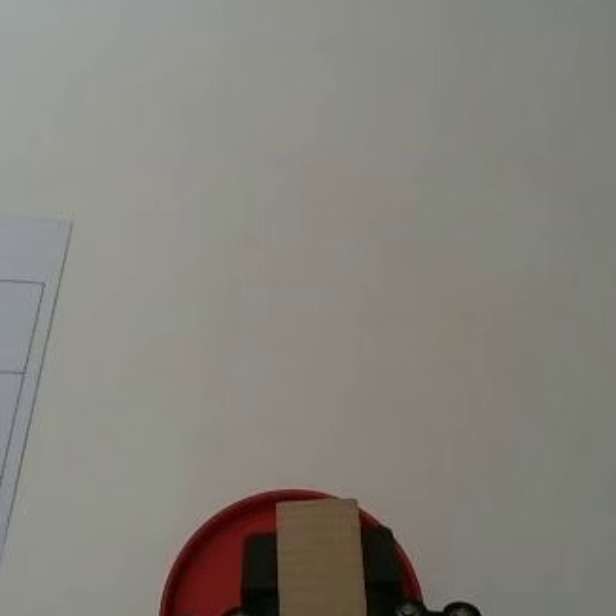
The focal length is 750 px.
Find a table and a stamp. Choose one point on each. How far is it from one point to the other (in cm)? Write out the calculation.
Table: pixel (547, 193), depth ≈ 26.3 cm
Stamp: pixel (320, 603), depth ≈ 15.7 cm
Offset across the image ≈ 13.9 cm
Depth offset = 26.3 - 15.7 = 10.6 cm
Distance = √(offset across the image² + depth offset²) = √(13.9² + 10.6²) = 17.5 cm
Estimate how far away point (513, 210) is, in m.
0.260
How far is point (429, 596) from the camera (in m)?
0.198
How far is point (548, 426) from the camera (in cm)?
22.6
